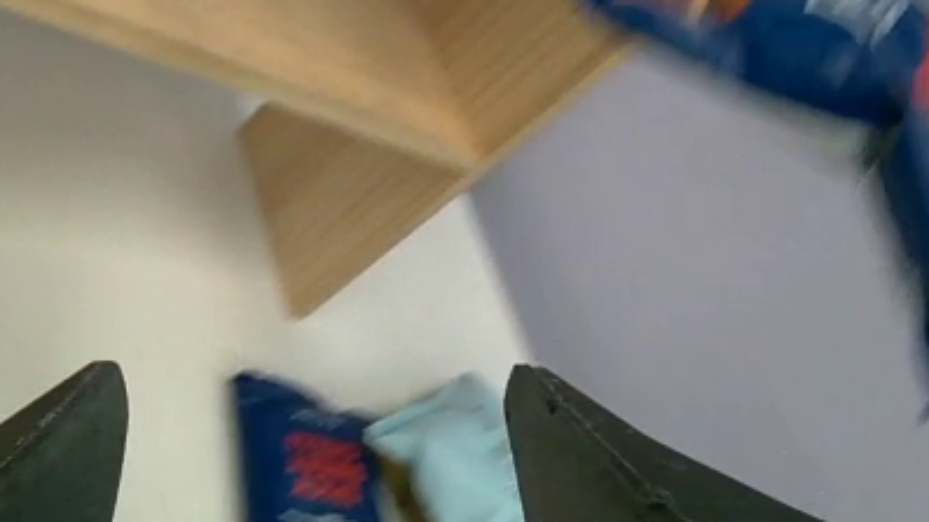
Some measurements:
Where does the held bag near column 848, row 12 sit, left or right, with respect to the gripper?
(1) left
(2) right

2

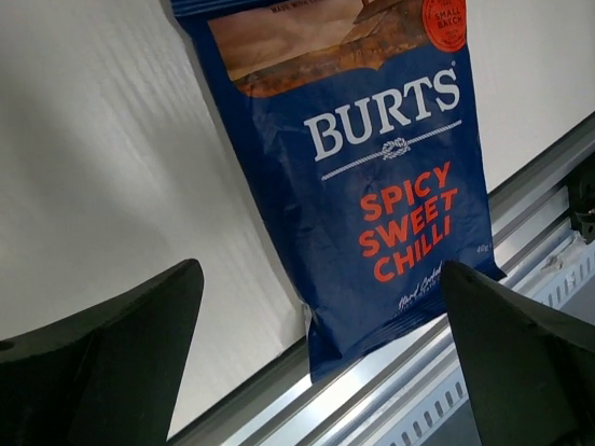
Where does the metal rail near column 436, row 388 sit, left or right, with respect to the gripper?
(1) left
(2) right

2

